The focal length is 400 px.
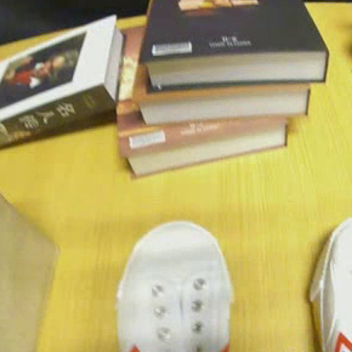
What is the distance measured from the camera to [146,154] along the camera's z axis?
40.5 cm

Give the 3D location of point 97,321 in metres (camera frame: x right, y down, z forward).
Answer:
(-0.070, 0.146, 0.327)

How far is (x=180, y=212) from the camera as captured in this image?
0.385 metres

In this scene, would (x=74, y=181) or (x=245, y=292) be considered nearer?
(x=245, y=292)

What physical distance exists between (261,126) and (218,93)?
6.0cm

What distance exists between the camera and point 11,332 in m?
0.282

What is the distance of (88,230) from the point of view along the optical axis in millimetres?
391

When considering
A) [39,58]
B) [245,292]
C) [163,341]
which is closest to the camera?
[163,341]

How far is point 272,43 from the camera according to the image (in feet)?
1.124

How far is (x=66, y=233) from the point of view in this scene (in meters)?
0.393

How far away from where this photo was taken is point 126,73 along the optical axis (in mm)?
484

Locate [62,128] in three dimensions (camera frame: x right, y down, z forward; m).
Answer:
(-0.145, -0.072, 0.495)

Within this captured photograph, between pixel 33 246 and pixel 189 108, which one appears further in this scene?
pixel 189 108

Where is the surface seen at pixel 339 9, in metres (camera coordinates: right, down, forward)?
(0.278, -0.337, 0.594)

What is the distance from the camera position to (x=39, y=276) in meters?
0.338

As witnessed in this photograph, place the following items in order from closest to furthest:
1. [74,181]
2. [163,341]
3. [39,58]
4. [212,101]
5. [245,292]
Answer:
[163,341] < [245,292] < [212,101] < [74,181] < [39,58]

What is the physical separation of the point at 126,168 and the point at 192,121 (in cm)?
9.4

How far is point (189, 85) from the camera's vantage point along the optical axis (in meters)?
0.370

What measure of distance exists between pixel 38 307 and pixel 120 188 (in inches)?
6.44

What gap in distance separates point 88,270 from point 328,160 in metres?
0.273

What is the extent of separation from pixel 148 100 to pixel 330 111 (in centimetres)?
21.9

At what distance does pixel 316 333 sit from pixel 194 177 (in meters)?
0.211

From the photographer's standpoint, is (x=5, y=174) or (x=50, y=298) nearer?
(x=50, y=298)
